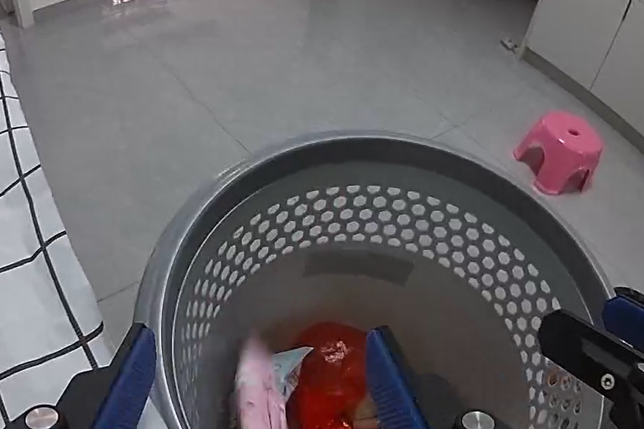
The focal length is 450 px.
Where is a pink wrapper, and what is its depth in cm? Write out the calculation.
Pixel: (263, 400)
Edges: (234, 409), (284, 401)
Apparent span = sqrt((284 - 234)^2 + (409 - 401)^2) = 51 px
Actual span: about 4.0 cm
Depth = focal length * actual span / apparent span = 450 * 4.0 / 51 = 35.3 cm
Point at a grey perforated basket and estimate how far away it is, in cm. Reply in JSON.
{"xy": [377, 163], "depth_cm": 28.2}
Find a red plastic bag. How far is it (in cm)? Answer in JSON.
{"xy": [330, 389], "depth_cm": 35.0}
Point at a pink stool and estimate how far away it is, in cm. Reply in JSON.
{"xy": [559, 151], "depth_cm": 125.7}
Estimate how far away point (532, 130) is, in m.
1.364
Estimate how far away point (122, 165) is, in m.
1.270
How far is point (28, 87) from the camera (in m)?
1.534
